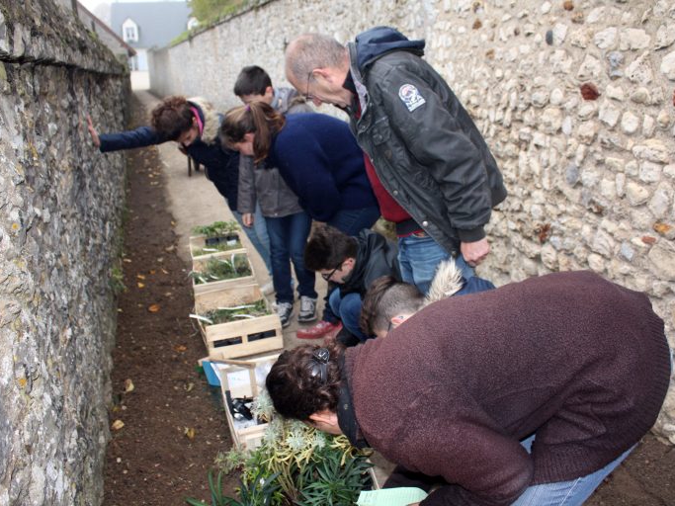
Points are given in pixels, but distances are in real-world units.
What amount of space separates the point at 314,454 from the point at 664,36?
2426 millimetres

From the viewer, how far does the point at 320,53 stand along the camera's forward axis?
2587 mm

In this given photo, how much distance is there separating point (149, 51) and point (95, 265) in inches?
1223

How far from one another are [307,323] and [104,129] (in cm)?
371

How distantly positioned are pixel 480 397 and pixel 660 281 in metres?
1.74

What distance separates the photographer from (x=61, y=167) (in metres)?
3.47

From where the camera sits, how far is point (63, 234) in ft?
10.6

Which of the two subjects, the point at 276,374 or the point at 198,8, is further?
the point at 198,8

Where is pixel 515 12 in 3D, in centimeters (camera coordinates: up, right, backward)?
(155, 114, -377)

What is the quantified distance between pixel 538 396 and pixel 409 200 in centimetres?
128

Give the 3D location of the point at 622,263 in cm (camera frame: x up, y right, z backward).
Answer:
(-5, 147, -302)

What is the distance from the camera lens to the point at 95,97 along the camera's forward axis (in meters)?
6.12

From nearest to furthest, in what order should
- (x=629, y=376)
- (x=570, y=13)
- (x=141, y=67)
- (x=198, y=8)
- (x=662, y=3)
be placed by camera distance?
(x=629, y=376), (x=662, y=3), (x=570, y=13), (x=198, y=8), (x=141, y=67)

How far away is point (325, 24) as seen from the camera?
7.89 m

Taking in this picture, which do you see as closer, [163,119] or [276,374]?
[276,374]

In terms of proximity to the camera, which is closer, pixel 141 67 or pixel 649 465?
pixel 649 465

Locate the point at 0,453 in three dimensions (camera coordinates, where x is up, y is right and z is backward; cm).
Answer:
(-59, -99, -175)

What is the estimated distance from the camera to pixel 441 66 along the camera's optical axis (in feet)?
16.3

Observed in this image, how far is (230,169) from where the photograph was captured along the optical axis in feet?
14.0

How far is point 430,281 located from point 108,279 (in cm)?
279

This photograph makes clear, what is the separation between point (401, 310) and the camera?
2.28 metres

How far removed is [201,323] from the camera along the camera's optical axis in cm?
409

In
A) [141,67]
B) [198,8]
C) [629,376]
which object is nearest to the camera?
[629,376]
